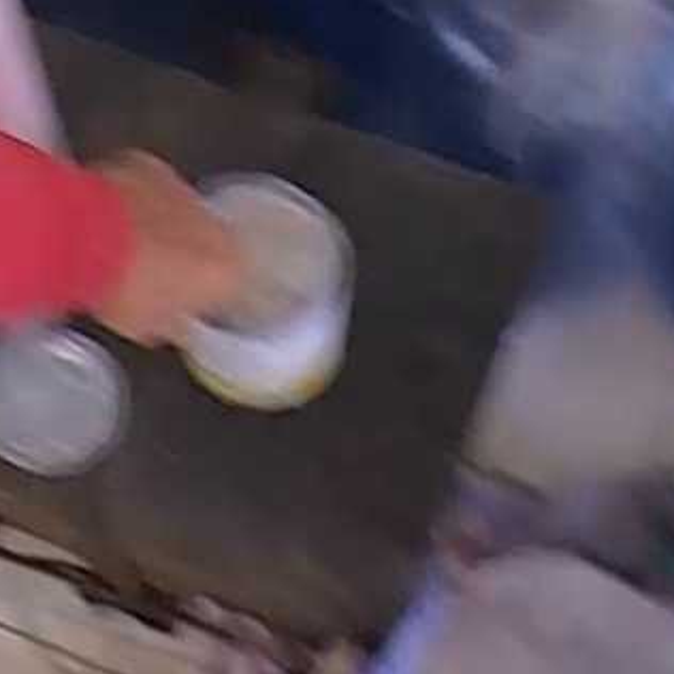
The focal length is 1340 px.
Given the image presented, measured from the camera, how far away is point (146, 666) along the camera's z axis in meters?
1.134

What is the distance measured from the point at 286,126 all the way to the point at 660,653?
1.866 feet

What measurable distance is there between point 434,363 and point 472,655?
29.4 centimetres

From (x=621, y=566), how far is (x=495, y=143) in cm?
41.1

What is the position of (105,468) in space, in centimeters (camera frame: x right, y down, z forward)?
(-14.6, 8.3, 83.5)

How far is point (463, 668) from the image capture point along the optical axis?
1.037 meters

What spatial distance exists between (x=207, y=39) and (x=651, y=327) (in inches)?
17.85

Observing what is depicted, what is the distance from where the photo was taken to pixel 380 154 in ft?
3.061

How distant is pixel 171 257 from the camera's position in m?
0.659

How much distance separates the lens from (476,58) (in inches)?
38.40

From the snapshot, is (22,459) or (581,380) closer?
(22,459)

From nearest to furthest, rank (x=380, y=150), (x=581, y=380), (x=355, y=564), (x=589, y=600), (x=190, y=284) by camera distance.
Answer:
(x=190, y=284), (x=355, y=564), (x=380, y=150), (x=589, y=600), (x=581, y=380)

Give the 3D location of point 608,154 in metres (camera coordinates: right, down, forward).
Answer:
(0.192, -0.129, 0.971)

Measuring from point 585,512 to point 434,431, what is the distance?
40.7 centimetres

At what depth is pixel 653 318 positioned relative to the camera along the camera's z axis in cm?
115.1

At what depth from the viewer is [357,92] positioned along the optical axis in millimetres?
972

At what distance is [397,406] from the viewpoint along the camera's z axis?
850mm

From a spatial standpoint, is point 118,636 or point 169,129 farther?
point 118,636

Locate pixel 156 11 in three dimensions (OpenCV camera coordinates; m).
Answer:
(-0.136, -0.245, 1.005)

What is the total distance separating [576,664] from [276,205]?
485mm

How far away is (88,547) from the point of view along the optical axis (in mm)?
1031

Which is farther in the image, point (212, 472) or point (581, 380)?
point (581, 380)

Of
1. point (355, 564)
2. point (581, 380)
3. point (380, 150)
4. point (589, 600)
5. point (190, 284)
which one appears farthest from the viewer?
point (581, 380)
